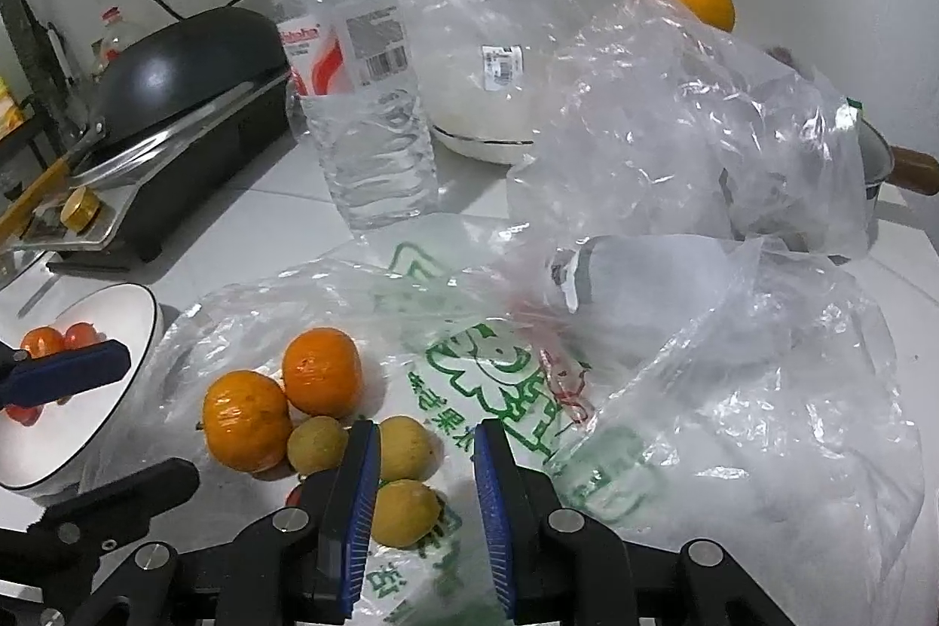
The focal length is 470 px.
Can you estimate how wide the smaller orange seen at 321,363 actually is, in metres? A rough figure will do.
Somewhere near 0.03 m.
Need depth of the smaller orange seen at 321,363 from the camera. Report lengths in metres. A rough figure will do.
The camera is 0.19 m from the smaller orange seen at 321,363.
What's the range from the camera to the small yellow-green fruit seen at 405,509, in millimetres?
151 mm from the camera.
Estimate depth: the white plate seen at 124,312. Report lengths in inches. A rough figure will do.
Around 12 in.
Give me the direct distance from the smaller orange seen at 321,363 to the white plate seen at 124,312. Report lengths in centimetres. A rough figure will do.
Somewhere around 21 cm.
